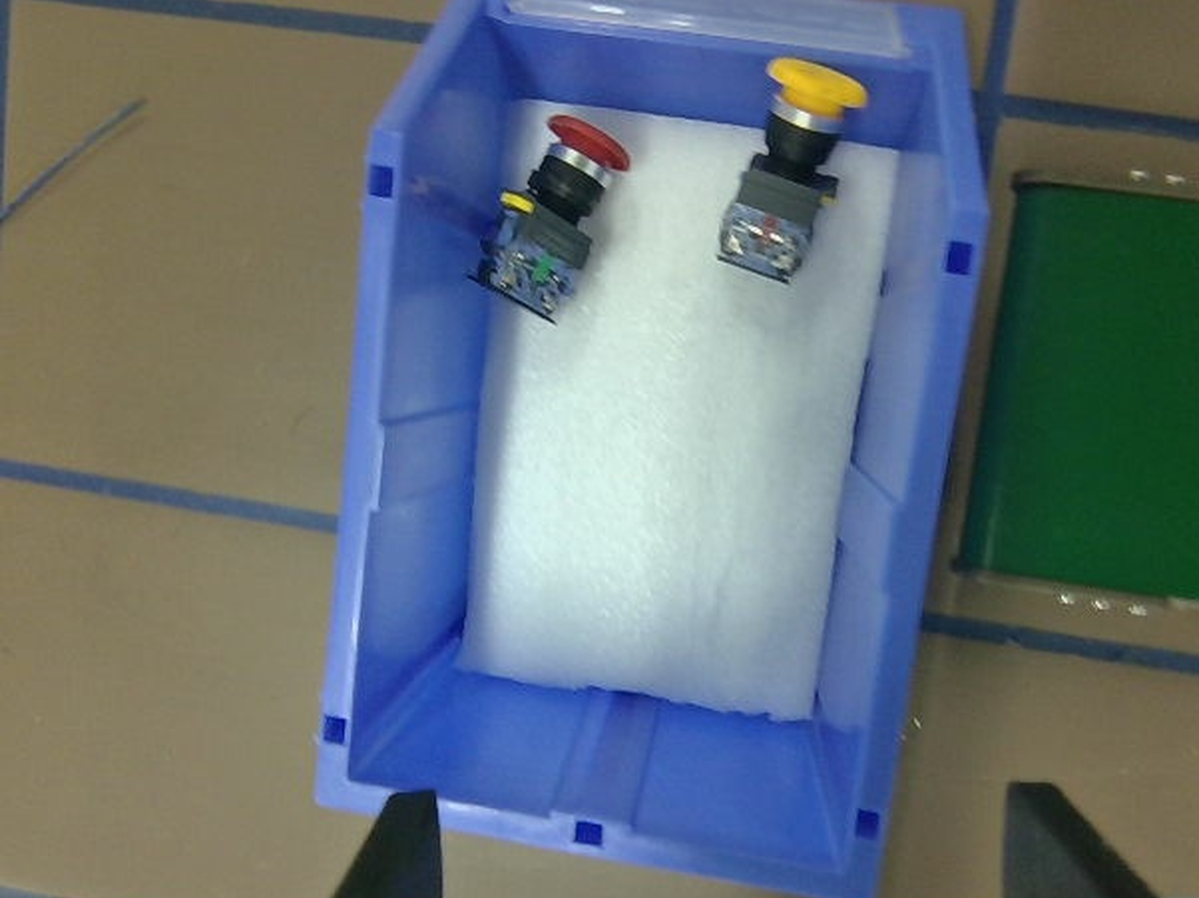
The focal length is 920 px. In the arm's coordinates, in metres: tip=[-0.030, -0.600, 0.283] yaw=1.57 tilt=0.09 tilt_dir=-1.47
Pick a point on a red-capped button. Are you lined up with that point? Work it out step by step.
Red-capped button: pixel (582, 136)
Going straight down, the gripper lands at: (720, 538)
Error right in the picture ≈ -0.055 m
Error up in the picture ≈ 0.171 m
Picture right, in the arm's axes = (cos(yaw), sin(yaw)) = (cos(1.57), sin(1.57)) = (0.001, 1.000)
Picture up, in the arm's axes = (-sin(yaw), cos(yaw)) = (-1.000, 0.001)
Move = error right × picture right + error up × picture up = -0.055 × (0.001, 1.000) + 0.171 × (-1.000, 0.001) = (-0.171, -0.055) m
Target = tip + move = (-0.030, -0.600) + (-0.171, -0.055) = (-0.201, -0.655) m
Length of the move = √((-0.171)² + (-0.055)²) = 0.180 m
Lined up (within 0.02 m)? 0.180 ≥ 0.02, so no
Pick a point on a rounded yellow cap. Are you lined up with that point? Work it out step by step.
Rounded yellow cap: pixel (817, 90)
Going straight down, the gripper lands at: (720, 538)
Error right in the picture ≈ 0.038 m
Error up in the picture ≈ 0.181 m
Picture right, in the arm's axes = (cos(yaw), sin(yaw)) = (cos(1.57), sin(1.57)) = (0.001, 1.000)
Picture up, in the arm's axes = (-sin(yaw), cos(yaw)) = (-1.000, 0.001)
Move = error right × picture right + error up × picture up = 0.038 × (0.001, 1.000) + 0.181 × (-1.000, 0.001) = (-0.181, 0.038) m
Target = tip + move = (-0.030, -0.600) + (-0.181, 0.038) = (-0.211, -0.562) m
Length of the move = √((-0.181)² + 0.038²) = 0.185 m
Lined up (within 0.02 m)? 0.185 ≥ 0.02, so no
